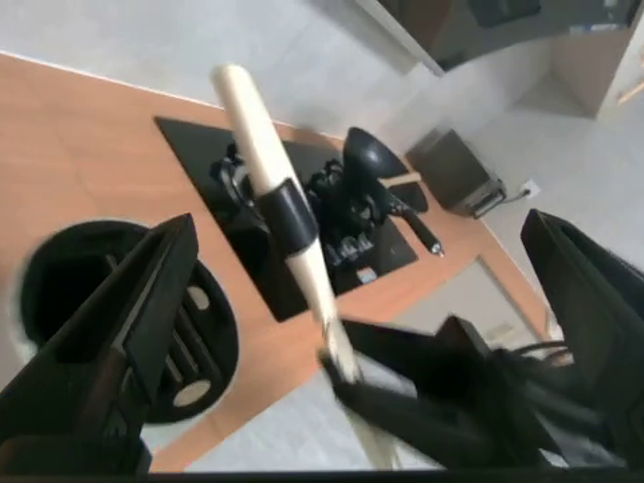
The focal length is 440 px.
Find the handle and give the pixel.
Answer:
[285, 220]

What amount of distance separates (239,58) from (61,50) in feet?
1.04

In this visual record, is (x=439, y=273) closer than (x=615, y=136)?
Yes

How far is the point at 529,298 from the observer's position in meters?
1.96

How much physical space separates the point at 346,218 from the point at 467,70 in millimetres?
877

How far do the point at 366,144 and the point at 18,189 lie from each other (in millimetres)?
743

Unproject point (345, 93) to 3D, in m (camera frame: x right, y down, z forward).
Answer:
(0.064, -0.399, 1.174)

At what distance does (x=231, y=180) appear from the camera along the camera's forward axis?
762 mm

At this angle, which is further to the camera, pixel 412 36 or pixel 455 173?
pixel 455 173

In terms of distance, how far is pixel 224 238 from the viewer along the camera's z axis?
66.7cm

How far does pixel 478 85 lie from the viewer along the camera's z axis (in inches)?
65.92

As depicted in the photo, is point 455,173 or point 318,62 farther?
point 455,173

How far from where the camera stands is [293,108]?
109.1cm

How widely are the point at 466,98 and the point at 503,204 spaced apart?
27.53 inches

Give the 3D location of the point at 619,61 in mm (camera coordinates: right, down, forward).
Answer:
(896, -544, 1281)

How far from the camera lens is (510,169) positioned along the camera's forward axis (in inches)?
86.09

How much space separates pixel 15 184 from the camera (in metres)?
0.46

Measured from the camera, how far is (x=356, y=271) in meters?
0.93
